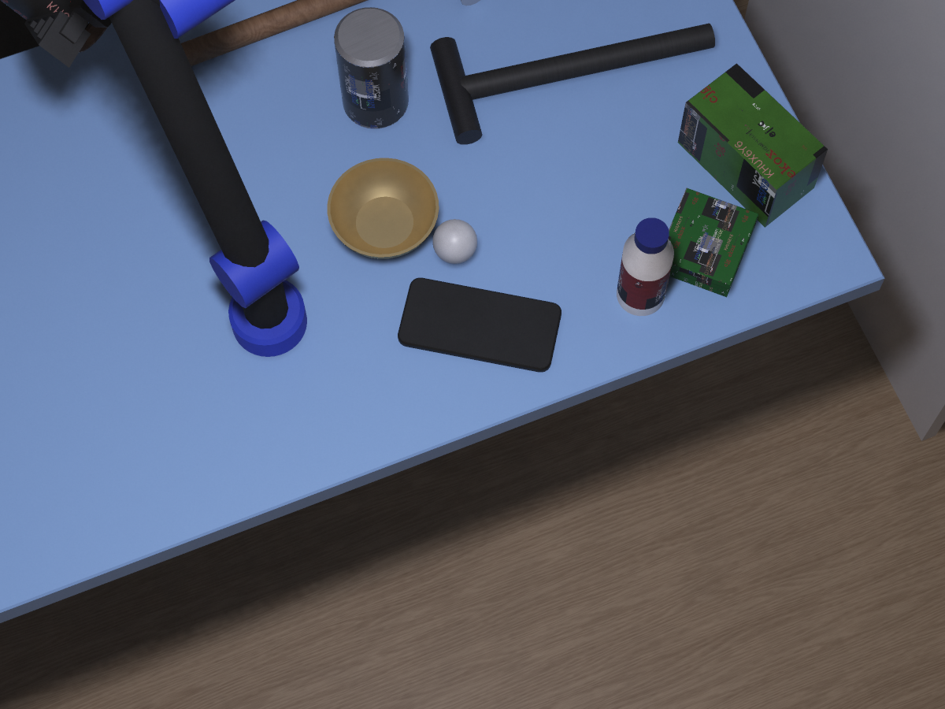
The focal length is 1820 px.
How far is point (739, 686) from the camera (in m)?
2.197
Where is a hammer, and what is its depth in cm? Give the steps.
Pixel: (548, 70)
Edge pixels: (443, 94), (662, 33)
Size in pixels = √((662 - 443)² + (94 - 33)²) = 227 px
Actual size ≈ 23.0 cm
Distance from the camera = focal length × actual size / size in pixels = 1820 × 23.0 / 227 = 184.4 cm
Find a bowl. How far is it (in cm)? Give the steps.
Pixel: (383, 208)
Edge pixels: (335, 184), (430, 231)
Size in pixels = √((430 - 335)² + (231 - 184)²) = 106 px
Actual size ≈ 10.3 cm
Distance from the camera = focal length × actual size / size in pixels = 1820 × 10.3 / 106 = 176.8 cm
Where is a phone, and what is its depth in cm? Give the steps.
Pixel: (479, 324)
Edge pixels: (404, 310), (556, 339)
Size in pixels = √((556 - 404)² + (339 - 310)²) = 155 px
Actual size ≈ 14.7 cm
Distance from the camera = focal length × actual size / size in pixels = 1820 × 14.7 / 155 = 172.6 cm
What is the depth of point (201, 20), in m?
1.380
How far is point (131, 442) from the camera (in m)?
1.676
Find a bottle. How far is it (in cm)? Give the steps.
Pixel: (645, 268)
Edge pixels: (621, 261), (670, 271)
Size in pixels = √((670 - 621)² + (271 - 261)²) = 50 px
Actual size ≈ 4.5 cm
Distance from the camera = focal length × actual size / size in pixels = 1820 × 4.5 / 50 = 163.8 cm
